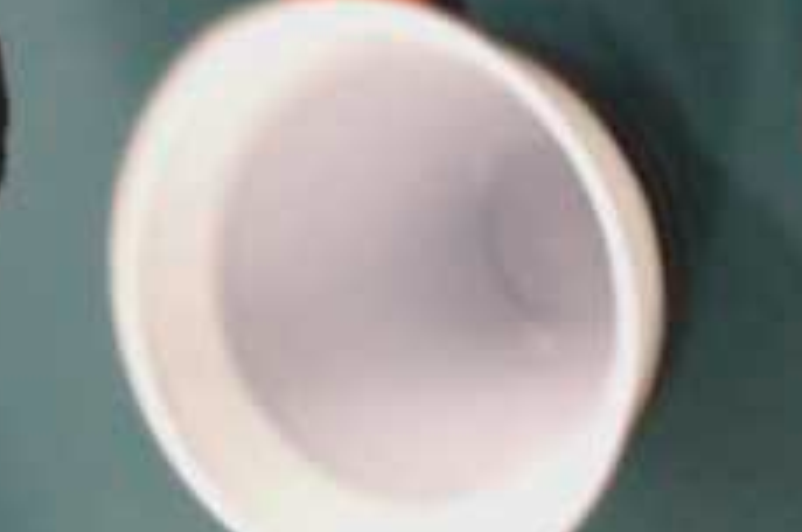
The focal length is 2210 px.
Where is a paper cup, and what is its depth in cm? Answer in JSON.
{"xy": [386, 295], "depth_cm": 35.6}
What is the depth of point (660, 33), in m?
0.386
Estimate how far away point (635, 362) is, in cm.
29.7
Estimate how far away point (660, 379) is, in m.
0.387
